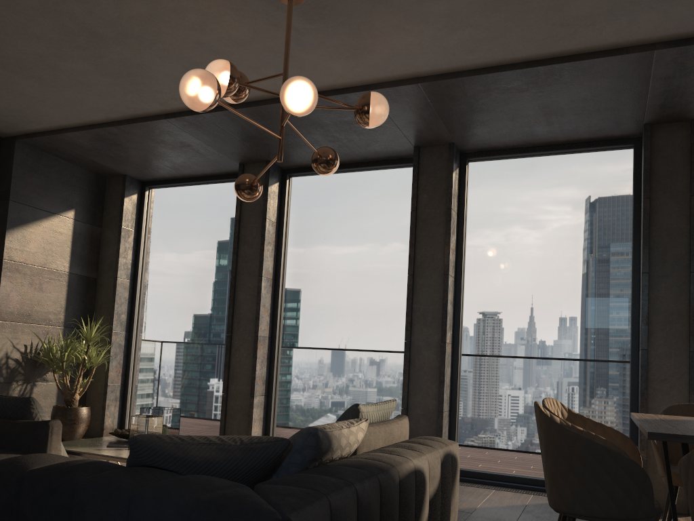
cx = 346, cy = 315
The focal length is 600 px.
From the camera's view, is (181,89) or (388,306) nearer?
(181,89)

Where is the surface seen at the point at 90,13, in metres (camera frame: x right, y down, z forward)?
(-1.61, -1.89, 3.75)

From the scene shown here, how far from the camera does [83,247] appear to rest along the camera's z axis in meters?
6.77

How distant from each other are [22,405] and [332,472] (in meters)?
1.19

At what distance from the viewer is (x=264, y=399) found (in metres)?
6.12

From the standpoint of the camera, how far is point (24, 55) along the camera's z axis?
171 inches

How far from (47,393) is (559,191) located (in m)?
5.51

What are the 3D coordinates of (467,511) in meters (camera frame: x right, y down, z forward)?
(0.83, 1.35, 4.13)

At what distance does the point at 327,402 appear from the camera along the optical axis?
5.95 m

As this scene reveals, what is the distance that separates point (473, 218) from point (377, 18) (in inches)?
92.1

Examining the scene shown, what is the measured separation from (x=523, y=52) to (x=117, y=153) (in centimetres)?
420

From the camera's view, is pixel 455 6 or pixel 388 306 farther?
pixel 388 306

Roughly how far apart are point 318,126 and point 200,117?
101 cm

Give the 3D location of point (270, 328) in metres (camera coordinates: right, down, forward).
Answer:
(-0.79, 0.14, 6.21)

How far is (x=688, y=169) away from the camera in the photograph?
183 inches

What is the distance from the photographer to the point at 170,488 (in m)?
1.63

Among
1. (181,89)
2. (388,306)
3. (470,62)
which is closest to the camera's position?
(181,89)

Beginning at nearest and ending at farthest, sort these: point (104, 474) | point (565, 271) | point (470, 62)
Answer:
point (104, 474) < point (470, 62) < point (565, 271)

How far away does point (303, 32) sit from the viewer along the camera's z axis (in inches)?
151

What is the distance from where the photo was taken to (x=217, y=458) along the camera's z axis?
192 centimetres

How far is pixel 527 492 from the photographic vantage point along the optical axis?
194 inches

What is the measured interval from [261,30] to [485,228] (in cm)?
268

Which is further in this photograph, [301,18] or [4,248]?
[4,248]
